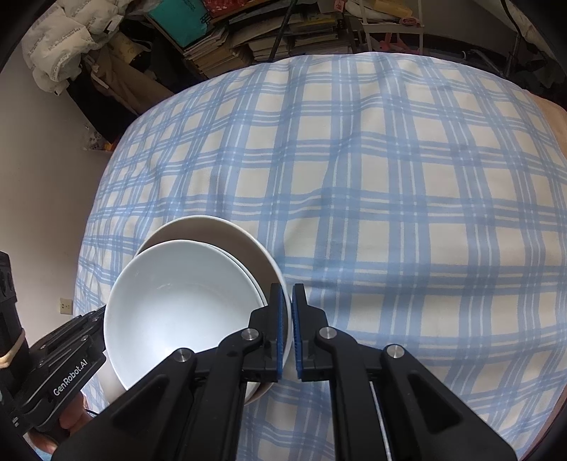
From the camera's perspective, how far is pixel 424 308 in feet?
0.373

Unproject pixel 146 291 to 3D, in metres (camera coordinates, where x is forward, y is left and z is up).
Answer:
(0.131, 0.097, -0.040)

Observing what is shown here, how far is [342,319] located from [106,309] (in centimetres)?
16.3

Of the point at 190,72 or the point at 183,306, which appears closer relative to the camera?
the point at 183,306

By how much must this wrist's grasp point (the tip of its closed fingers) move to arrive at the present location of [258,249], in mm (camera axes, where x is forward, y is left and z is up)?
(1, 15, 28)

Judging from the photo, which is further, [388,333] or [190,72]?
[190,72]

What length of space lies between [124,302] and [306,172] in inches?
6.65

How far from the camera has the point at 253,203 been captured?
0.593 ft

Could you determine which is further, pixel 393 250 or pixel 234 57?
pixel 234 57

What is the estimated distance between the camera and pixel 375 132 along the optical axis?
0.154 m

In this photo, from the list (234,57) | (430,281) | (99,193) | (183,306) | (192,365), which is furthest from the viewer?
(234,57)

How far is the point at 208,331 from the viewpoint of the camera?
13.5cm

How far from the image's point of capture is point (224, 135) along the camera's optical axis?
0.704 ft

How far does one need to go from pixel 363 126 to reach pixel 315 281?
131 millimetres

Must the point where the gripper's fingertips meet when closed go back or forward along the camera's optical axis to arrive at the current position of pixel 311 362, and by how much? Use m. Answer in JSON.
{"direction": "back", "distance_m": 0.062}

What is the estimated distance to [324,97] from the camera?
0.600 ft

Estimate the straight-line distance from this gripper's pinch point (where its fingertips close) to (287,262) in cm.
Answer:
2.9

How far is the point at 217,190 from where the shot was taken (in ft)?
0.639

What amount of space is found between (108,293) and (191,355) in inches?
10.96

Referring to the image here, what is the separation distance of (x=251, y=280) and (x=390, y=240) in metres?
0.093

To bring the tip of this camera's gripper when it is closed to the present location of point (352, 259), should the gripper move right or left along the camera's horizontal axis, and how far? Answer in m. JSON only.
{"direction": "right", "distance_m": 0.044}

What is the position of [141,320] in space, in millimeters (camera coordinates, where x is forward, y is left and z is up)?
(124, 101, -61)

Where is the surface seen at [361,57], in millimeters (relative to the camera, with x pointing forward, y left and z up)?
(189, -98, 218)

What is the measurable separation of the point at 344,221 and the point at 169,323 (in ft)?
0.474

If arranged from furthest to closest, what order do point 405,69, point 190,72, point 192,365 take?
point 190,72
point 405,69
point 192,365

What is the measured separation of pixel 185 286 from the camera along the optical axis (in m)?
0.140

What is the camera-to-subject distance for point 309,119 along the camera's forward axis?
0.600ft
